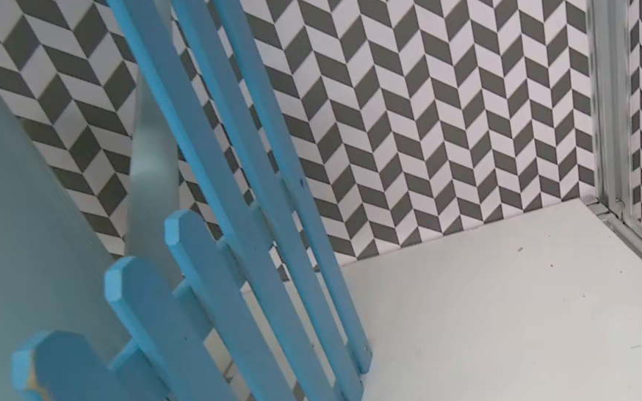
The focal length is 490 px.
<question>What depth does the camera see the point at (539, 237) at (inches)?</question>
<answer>~17.9 inches.</answer>
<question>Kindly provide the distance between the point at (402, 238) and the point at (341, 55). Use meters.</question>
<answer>~0.181 meters.</answer>
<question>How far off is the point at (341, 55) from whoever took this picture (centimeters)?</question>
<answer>~49.7 centimeters.</answer>
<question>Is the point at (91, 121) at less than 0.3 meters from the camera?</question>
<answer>No.</answer>
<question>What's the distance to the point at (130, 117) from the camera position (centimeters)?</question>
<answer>~52.6 centimeters.</answer>
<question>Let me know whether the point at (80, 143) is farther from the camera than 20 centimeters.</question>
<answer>Yes.</answer>
